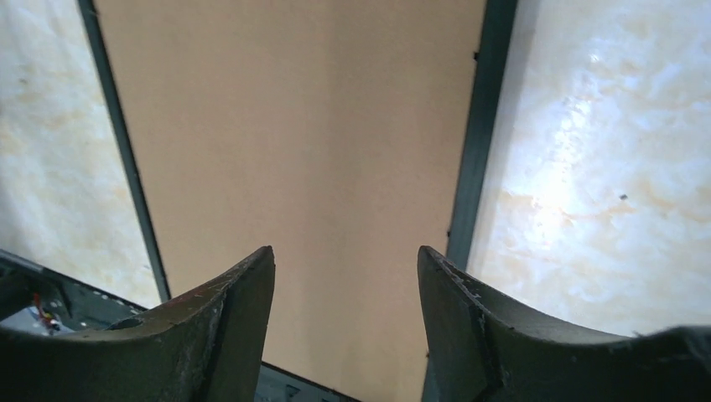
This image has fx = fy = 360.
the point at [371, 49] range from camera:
22.9 centimetres
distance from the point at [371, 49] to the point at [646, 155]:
17.0 centimetres
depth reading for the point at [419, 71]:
22.4 centimetres
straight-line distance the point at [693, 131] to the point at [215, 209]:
34.5 centimetres
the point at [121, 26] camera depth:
29.5 centimetres
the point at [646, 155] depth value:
19.9 centimetres
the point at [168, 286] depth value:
42.6 centimetres
